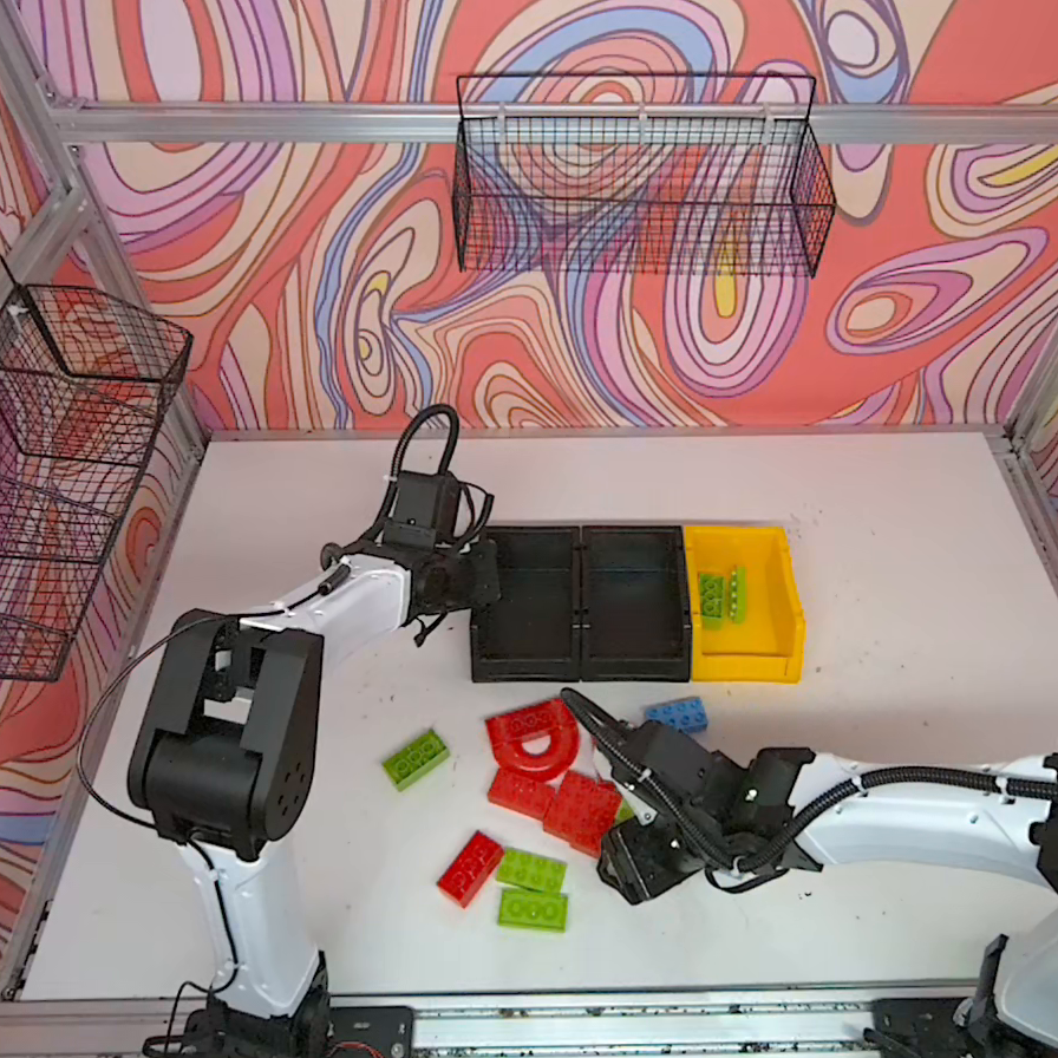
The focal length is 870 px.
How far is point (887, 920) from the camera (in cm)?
82.3
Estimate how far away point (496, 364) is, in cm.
119.1
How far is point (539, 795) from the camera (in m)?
0.884
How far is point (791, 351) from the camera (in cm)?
119.0
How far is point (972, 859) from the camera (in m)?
0.516
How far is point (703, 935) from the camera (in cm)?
80.9
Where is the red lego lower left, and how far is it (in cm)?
(479, 855), 83.7 cm
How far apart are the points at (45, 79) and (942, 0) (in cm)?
91.3
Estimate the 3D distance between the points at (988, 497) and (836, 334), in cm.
31.1
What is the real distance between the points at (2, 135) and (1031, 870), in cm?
108.3
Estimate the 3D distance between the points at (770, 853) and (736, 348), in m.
0.752
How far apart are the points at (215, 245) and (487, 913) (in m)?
0.820
